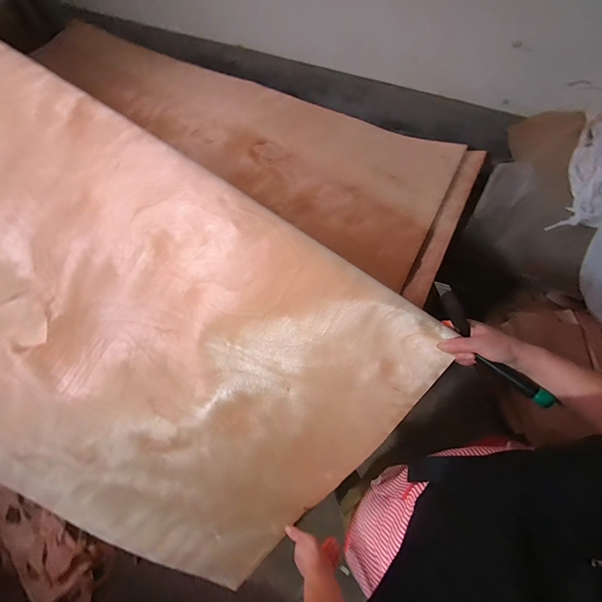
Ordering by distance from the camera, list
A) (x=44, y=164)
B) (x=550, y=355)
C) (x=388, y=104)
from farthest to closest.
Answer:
(x=388, y=104), (x=44, y=164), (x=550, y=355)

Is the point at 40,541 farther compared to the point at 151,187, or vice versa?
the point at 40,541

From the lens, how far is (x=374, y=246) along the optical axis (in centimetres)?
124.8

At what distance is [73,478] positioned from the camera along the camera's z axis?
2.547ft

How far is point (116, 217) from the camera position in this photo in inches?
28.49

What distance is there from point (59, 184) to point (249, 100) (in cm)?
129.1

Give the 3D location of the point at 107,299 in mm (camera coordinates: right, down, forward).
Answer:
(-421, -3, 706)

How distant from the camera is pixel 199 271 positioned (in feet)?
2.04

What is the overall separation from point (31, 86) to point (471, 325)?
1.26 meters

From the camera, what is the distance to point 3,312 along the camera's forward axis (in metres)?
0.75

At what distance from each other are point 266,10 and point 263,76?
1.162 ft

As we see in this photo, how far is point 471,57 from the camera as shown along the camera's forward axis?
5.177ft

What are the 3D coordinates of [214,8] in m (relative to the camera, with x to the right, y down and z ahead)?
(-0.577, -1.944, 2.154)

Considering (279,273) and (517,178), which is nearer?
(279,273)

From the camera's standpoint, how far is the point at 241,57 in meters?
2.13

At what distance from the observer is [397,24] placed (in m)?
1.76

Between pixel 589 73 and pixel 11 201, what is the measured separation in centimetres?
197.5

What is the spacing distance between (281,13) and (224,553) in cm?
274.4

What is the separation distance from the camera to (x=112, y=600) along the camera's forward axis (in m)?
1.11

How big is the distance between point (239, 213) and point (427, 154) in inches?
47.16

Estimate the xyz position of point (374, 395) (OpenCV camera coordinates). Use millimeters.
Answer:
(120, 153, 525)

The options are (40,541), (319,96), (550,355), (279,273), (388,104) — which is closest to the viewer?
(550,355)

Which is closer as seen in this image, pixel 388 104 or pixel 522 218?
pixel 522 218
